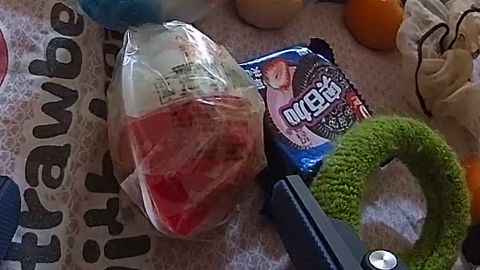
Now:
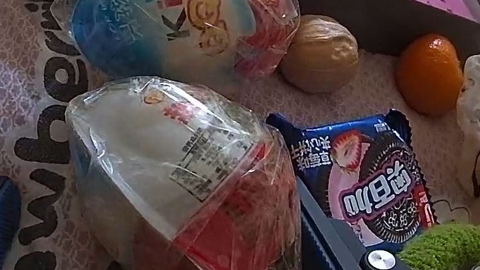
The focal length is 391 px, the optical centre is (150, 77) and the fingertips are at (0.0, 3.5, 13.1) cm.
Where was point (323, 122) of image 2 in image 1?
[269, 51]
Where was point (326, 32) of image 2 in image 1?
out of view
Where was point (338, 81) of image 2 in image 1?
[285, 17]
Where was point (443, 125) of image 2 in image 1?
[391, 56]
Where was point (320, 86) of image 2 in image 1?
[270, 22]
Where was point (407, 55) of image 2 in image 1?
out of view
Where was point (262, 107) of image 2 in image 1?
[220, 40]
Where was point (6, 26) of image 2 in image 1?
out of view
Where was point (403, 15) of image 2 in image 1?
out of view
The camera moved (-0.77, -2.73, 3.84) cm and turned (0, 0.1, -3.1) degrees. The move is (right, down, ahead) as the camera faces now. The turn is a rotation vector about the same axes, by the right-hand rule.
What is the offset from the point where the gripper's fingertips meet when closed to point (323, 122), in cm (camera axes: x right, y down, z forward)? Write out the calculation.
Same point in image 1: (269, 51)
Lens distortion: too large to triangulate
Estimated depth ≈ 14.1 cm
Right of the camera ≈ 6.7 cm
Down from the camera ≈ 1.8 cm
Offset = (right, down, depth) − fingertips = (6.7, 1.8, 14.1) − (0.0, 3.5, 13.1) = (6.7, -1.7, 1.0) cm
Between the fingers? no
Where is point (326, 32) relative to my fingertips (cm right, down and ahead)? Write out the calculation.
Same point in image 1: out of view, so can't triangulate
Estimated depth ≈ 13.8 cm
Right of the camera ≈ 6.7 cm
Down from the camera ≈ -1.7 cm
Offset = (right, down, depth) − fingertips = (6.7, -1.7, 13.8) − (0.0, 3.5, 13.1) = (6.7, -5.2, 0.7) cm
Between the fingers? no
